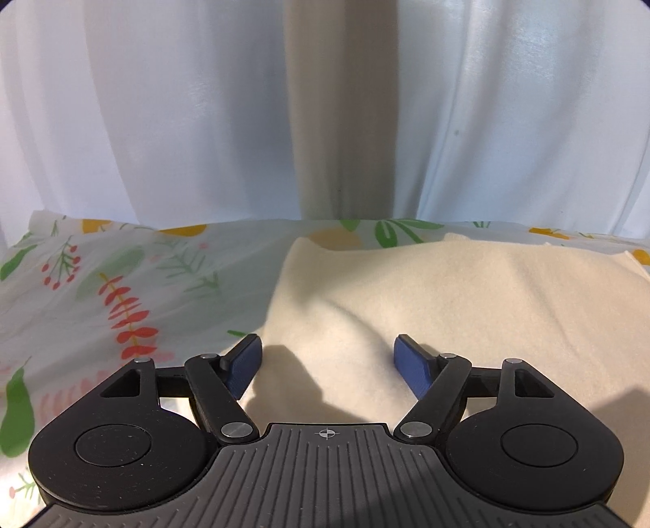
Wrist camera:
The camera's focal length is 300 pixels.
Q: How far back from the lens is the cream cloth at (447, 301)? Report lengths in meters. Leave out the unit.
A: 0.195
Q: How far do you reckon the floral sheet at (122, 293) is from the cream cloth at (447, 301)? Report lengths in meters. Leave out the unit.
A: 0.260
Q: Quick one: depth of the floral sheet at (122, 293)? Report lengths in meters. Leave out the unit.
A: 0.220
Q: I'd like to know how much farther the surface at (210, 147) is than the surface at (459, 347) from where the camera is. Report lengths in meters. Leave out the unit.
A: 0.107
Q: Figure out whether the surface at (532, 87) or the surface at (574, 227) is nearer the camera.
A: surface at (532, 87)
Q: Depth of the surface at (274, 32) from the viewer? Report lengths in meters. Leave out the unit.
A: 0.198
